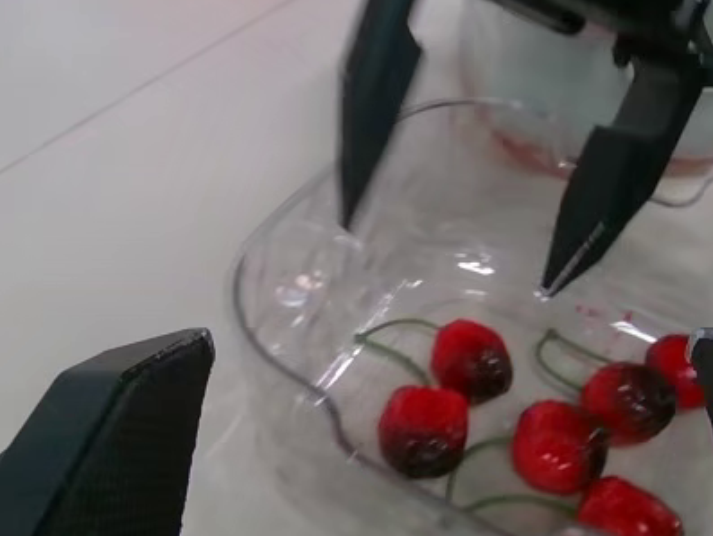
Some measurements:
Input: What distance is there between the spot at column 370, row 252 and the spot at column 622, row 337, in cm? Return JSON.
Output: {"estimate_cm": 11.1}
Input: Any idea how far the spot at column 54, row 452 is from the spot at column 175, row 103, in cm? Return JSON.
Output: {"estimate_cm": 37.9}
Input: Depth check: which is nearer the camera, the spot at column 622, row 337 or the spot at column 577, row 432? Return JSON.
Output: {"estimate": "spot at column 577, row 432"}
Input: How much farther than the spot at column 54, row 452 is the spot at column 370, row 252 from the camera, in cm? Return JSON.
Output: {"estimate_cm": 23.2}
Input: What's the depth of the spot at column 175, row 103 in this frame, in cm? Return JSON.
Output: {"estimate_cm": 41.8}
